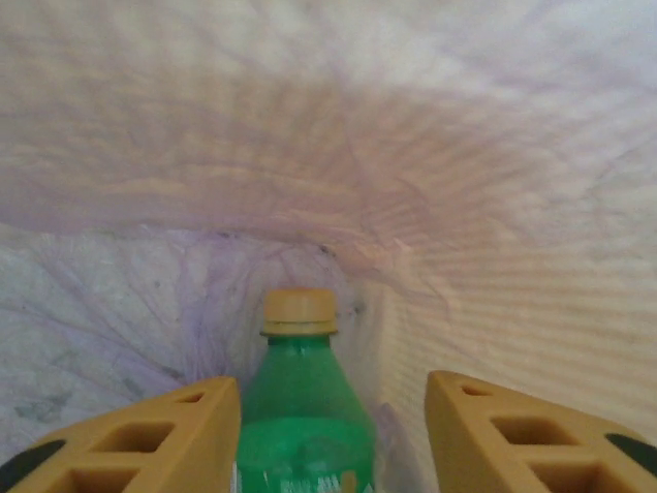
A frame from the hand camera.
How much further from the camera does the spot at pixel <57, 233> appear to be than the spot at pixel <74, 433>?
10.4 cm
I want to know how far the spot at pixel <166, 299> is from the camera.
18.5 cm
Does the gap between the lens and the spot at pixel <292, 244> exceed 11 cm? (Y/N)
Y
